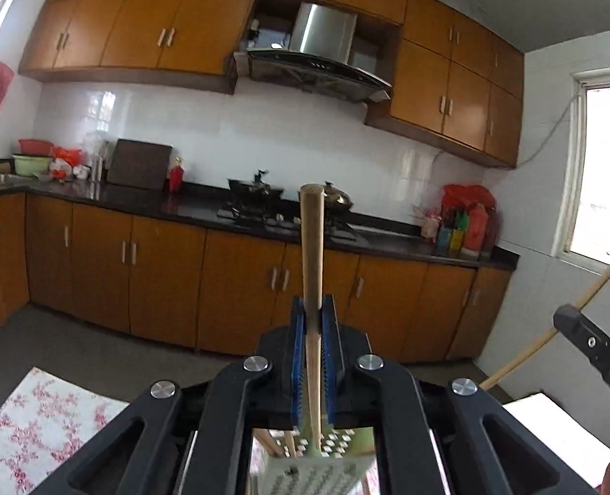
how far away is the long wooden chopstick at (312, 253) from the spot at pixel (175, 341) -> That's roughly 1.59m.
Is the long wooden chopstick at (312, 253) further away from the camera than the pale green perforated holder at (314, 478)? -> No
Say which is nearer to the lens: the spot at pixel (333, 382) or the spot at pixel (448, 192). -> The spot at pixel (333, 382), by the look of it.
Find the distance between the spot at pixel (250, 217) and the camera. -> Roughly 1.50m.
Let me check the distance from the spot at pixel (157, 352) to the spot at pixel (250, 217). -> I'd say 0.89m.
